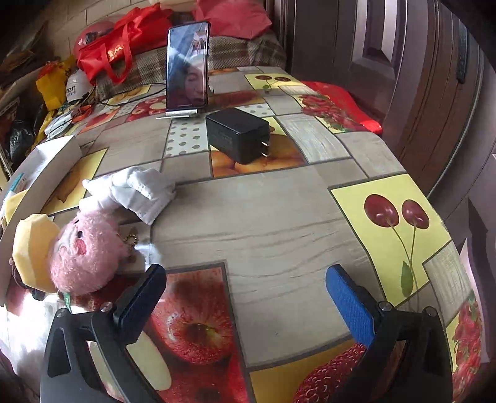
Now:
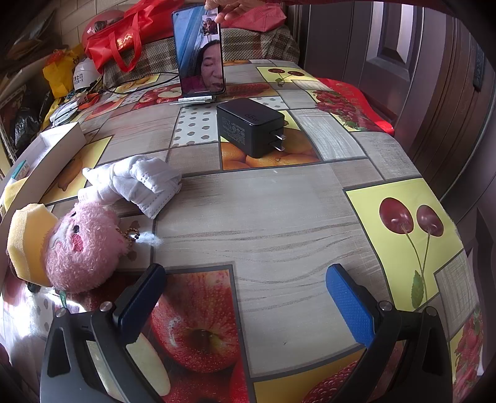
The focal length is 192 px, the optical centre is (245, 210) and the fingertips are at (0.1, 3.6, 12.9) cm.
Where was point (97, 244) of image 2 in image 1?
[99, 248]
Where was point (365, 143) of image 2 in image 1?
[349, 144]
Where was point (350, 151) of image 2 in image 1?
[335, 152]
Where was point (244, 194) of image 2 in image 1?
[234, 198]
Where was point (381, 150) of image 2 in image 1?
[365, 149]
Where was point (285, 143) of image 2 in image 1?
[272, 148]
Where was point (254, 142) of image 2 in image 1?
[241, 150]
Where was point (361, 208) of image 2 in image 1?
[347, 204]
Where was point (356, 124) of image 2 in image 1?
[341, 125]
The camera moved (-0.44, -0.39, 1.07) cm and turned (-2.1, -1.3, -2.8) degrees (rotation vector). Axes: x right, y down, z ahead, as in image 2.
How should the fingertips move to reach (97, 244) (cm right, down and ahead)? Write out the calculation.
Same point in image 1: (99, 248)
Lens distortion: significant, but it mostly cancels in the depth
Without the rotation = (99, 248) rotated by (2.1, 1.3, 2.8) degrees = (105, 233)
Disparity in y = 233 - 244 = -11 px
Pixels from centre = 233 - 210 = 23 px
Depth = (focal length · move down - pixels from centre · move ahead) / disparity = (192 · (-0.39) - 23 · 1.07) / (-11) = (-74.88 - 24.61) / (-11) = -99.49 / (-11) = 9.0 cm
Right of the camera ≈ -9.1 cm
Down from the camera ≈ 2.1 cm
Offset = (right, down, depth) - fingertips = (-9.1, 2.1, 9.0) - (0.1, 3.6, 12.9) = (-9.2, -1.5, -3.9) cm
Would the fingertips close on that exact spot? no
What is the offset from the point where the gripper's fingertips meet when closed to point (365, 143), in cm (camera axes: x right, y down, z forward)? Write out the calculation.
Same point in image 1: (349, 144)
Lens distortion: too large to triangulate
Depth by eye ≈ 18.4 cm
Right of the camera ≈ 14.2 cm
Down from the camera ≈ -7.8 cm
Offset = (right, down, depth) - fingertips = (14.2, -7.8, 18.4) - (0.1, 3.6, 12.9) = (14.1, -11.4, 5.5) cm
Would the fingertips close on that exact spot? no
